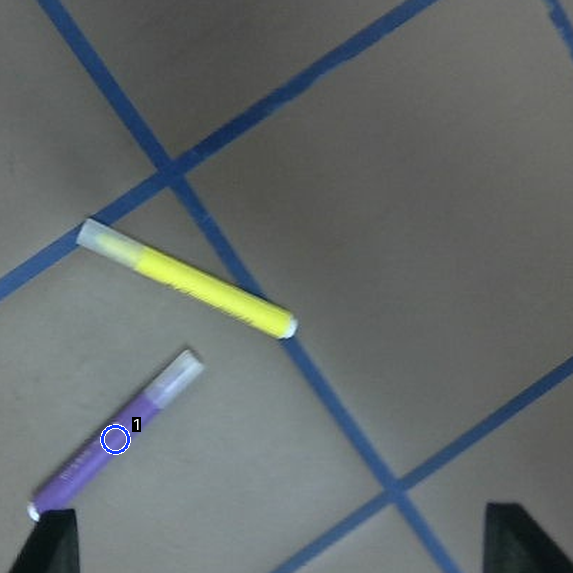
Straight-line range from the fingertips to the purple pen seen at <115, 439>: 23.4 centimeters.
